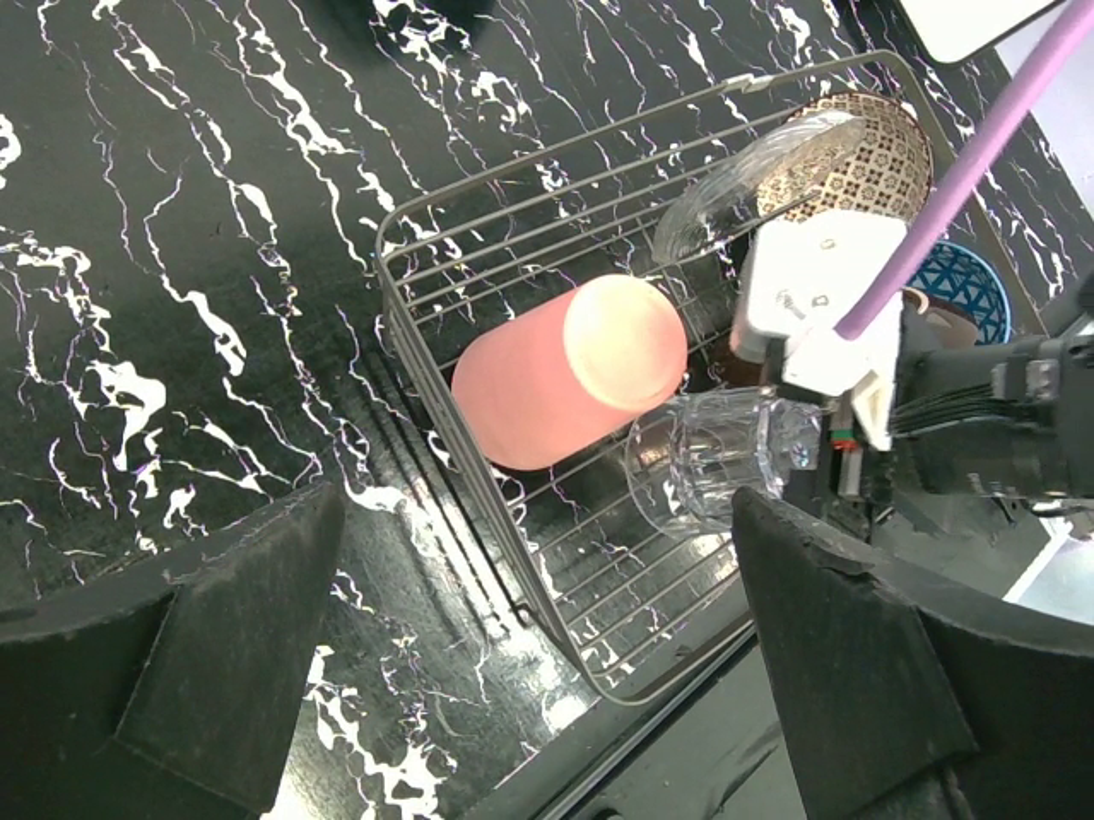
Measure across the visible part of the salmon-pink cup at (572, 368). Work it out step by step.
Actual size ≈ 6.5 cm
Edge pixels: (539, 305), (606, 433)
Size in the image = √((606 − 539)² + (433 − 305)²) = 144 px
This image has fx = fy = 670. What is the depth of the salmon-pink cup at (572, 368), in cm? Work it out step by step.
Distance = focal length × actual size / size in the image = 670 × 6.5 / 144 = 30.2 cm
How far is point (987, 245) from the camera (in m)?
0.609
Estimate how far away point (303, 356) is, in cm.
38.2
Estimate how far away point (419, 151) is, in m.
0.434
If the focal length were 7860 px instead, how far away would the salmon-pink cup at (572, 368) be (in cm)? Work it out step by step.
Distance = focal length × actual size / size in the image = 7860 × 6.5 / 144 = 354.8 cm
